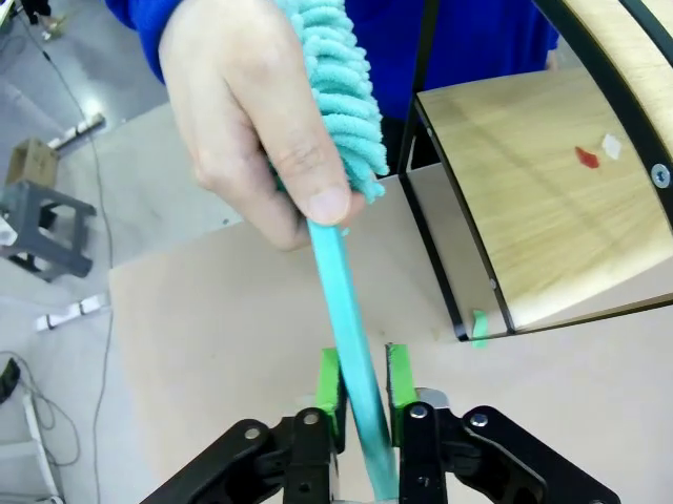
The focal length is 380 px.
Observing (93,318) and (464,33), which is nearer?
(464,33)

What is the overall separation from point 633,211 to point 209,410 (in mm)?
465

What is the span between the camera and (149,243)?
1.420m

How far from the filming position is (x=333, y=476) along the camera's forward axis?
8.4cm

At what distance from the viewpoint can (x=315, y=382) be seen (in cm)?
39.2

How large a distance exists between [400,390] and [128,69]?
2246 millimetres

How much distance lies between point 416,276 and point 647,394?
35.2 cm

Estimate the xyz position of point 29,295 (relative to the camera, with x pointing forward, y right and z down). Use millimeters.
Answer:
(1386, -1478, 178)

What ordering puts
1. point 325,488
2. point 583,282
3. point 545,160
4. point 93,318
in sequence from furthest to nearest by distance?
point 93,318
point 545,160
point 583,282
point 325,488

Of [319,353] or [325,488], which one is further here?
[319,353]

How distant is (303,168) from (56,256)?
1.581 meters

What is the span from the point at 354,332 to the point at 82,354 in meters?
1.636

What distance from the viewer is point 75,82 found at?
1.730 meters

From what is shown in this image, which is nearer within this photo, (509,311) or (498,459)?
(498,459)

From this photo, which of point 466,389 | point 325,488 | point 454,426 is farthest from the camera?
point 466,389

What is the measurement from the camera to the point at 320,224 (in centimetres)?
12.9

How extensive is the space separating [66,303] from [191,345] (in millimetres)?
1403

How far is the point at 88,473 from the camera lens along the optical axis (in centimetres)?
116.9

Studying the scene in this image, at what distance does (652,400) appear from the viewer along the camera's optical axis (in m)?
0.348

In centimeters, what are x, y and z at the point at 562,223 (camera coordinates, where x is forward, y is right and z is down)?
(25.1, 16.6, -2.6)

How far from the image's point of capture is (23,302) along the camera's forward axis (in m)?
1.380

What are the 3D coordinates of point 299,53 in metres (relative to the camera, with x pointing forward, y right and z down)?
(0.116, -0.014, -0.069)

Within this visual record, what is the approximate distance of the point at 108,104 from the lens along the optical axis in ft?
5.384
